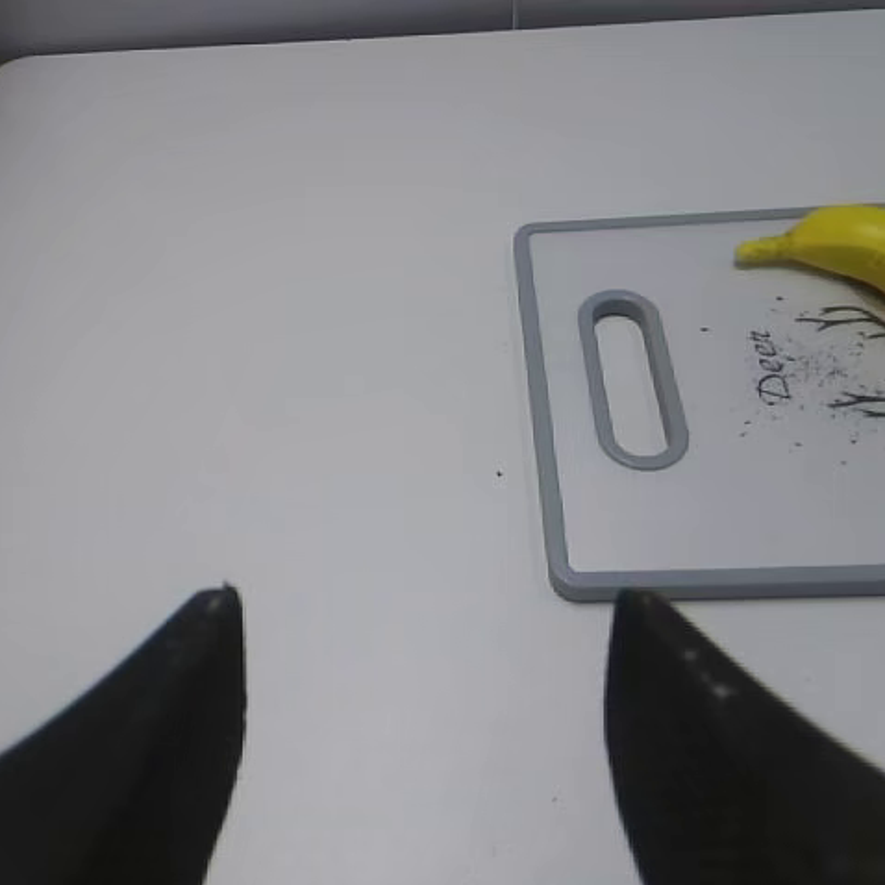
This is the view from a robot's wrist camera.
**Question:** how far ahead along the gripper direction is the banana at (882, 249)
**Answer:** 33.4 cm.

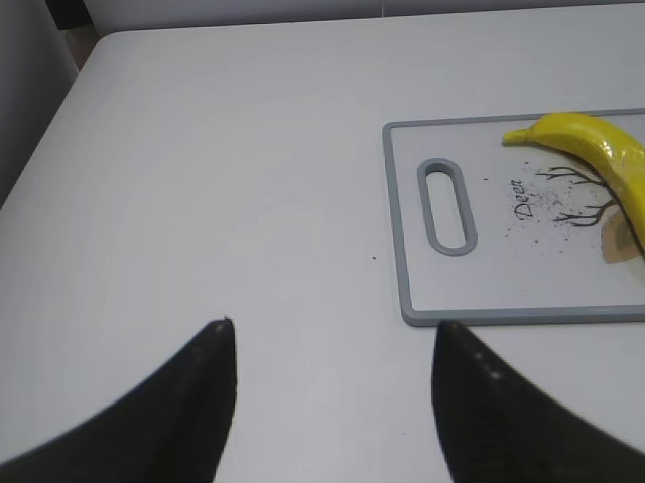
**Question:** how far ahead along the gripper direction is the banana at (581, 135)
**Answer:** 33.6 cm.

